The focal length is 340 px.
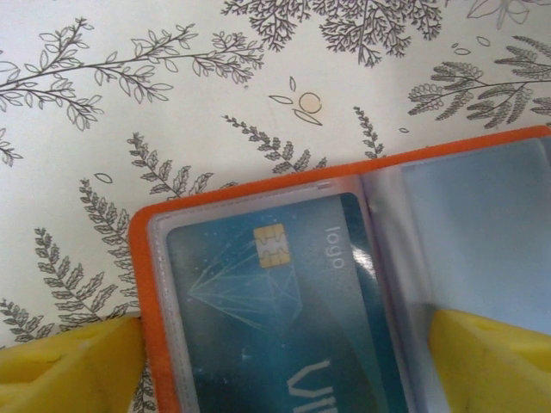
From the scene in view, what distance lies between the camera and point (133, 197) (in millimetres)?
99

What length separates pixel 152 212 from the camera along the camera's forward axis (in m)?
0.095

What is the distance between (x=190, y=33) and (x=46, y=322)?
3.79 inches

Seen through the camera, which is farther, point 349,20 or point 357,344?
point 349,20

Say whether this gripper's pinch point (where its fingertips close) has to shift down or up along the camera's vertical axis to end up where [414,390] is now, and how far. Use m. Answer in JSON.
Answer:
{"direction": "down", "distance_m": 0.019}

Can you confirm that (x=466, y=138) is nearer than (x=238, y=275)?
No

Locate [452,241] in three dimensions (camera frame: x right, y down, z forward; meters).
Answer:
(0.054, 0.011, 0.104)

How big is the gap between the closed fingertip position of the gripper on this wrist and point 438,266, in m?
0.051

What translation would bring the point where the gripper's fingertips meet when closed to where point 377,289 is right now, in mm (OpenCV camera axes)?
(26, -11, 1)

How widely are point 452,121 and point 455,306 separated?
2.48 inches

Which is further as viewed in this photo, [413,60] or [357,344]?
[413,60]

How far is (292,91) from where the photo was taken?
0.110 m

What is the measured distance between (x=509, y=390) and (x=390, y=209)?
52mm

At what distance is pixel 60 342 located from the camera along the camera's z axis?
75 millimetres

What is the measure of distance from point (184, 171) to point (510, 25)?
13.2 cm

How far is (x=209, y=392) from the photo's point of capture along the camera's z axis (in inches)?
3.41

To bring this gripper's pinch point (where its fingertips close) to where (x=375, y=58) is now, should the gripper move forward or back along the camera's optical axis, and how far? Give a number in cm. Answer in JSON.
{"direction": "forward", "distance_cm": 2.2}

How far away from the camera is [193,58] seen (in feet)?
0.350

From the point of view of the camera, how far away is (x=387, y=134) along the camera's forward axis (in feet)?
0.372

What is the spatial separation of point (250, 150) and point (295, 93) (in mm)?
25

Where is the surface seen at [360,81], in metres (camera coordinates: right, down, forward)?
(0.028, -0.043, 0.114)

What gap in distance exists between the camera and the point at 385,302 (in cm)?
9.5

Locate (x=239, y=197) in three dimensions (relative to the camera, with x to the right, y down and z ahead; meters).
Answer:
(-0.011, -0.003, 0.095)

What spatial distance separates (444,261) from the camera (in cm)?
10.3

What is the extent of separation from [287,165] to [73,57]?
0.073 meters
